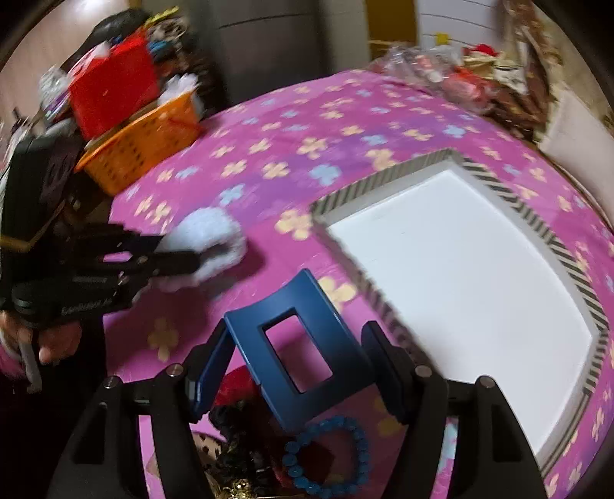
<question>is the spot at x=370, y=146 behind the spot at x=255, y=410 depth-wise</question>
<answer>yes</answer>
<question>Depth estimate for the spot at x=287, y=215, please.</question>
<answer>In this image, the depth of the spot at x=287, y=215 is roughly 0.255 m.</answer>
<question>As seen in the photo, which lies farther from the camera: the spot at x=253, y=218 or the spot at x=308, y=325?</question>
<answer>Looking at the spot at x=253, y=218 and the spot at x=308, y=325, the one further back is the spot at x=253, y=218.</answer>
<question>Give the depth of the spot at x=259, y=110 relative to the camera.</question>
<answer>The camera depth at the spot at x=259, y=110 is 0.495 m.</answer>
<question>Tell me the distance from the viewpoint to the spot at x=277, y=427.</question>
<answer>The spot at x=277, y=427 sits 0.138 m from the camera.</answer>
